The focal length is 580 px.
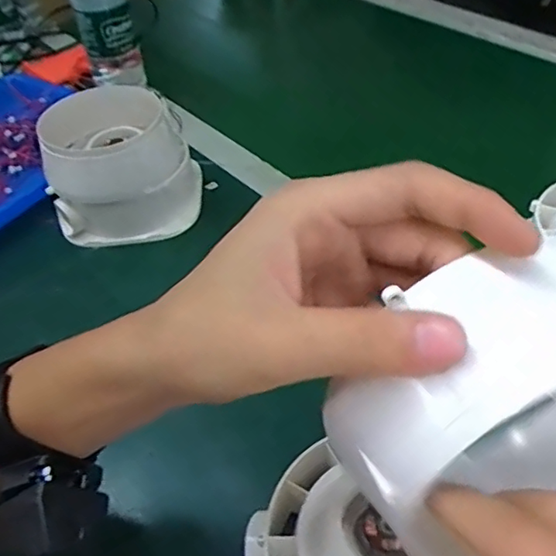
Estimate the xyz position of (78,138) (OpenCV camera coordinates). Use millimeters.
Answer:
(-200, -140, 583)

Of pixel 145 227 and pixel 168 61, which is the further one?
pixel 168 61

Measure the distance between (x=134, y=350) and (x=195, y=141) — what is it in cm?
48.2

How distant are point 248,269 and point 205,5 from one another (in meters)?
1.189

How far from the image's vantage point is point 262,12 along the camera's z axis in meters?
1.112

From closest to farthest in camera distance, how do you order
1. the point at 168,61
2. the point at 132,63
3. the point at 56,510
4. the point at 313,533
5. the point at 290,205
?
the point at 290,205
the point at 56,510
the point at 313,533
the point at 132,63
the point at 168,61

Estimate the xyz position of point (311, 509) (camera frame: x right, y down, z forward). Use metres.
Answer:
(0.018, 0.125, 0.313)

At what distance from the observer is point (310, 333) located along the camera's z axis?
17.8 cm

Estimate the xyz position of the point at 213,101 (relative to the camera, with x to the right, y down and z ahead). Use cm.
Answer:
(-11.5, -31.4, 103.7)

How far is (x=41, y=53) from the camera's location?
2.573 feet

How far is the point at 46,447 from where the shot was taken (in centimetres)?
26.7

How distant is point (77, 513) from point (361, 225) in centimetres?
18.0

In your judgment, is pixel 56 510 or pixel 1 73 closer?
pixel 56 510

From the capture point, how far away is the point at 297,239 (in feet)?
0.629

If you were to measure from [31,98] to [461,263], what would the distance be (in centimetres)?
65.8

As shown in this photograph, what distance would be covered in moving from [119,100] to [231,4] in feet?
2.054

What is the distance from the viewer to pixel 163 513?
1.224ft

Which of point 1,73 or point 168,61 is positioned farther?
point 168,61

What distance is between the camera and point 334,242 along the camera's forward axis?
19.9 cm

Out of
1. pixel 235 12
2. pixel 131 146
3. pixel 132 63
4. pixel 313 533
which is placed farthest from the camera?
pixel 235 12

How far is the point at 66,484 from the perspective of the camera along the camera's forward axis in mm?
260

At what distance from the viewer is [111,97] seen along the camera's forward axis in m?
0.556

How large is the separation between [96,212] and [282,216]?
389 mm
